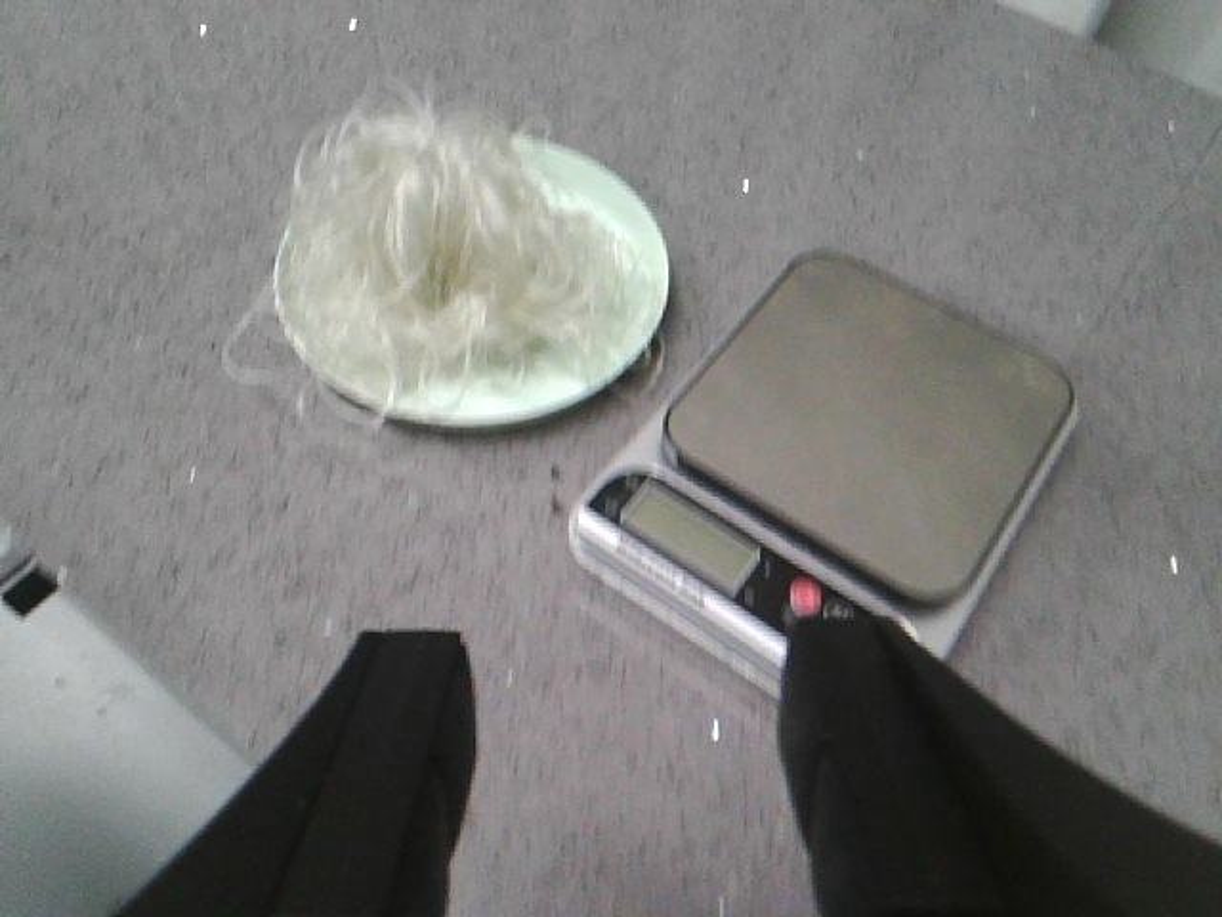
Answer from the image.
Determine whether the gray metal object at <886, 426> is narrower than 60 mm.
No.
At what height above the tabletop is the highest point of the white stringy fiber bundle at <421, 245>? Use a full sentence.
The top of the white stringy fiber bundle at <421, 245> is 92 mm above the tabletop.
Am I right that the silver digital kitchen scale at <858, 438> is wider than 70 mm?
Yes.
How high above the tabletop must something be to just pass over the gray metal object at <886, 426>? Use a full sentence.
The top of the gray metal object at <886, 426> is 37 mm above the tabletop.
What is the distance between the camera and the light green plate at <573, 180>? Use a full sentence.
The light green plate at <573, 180> is at a depth of 487 mm.
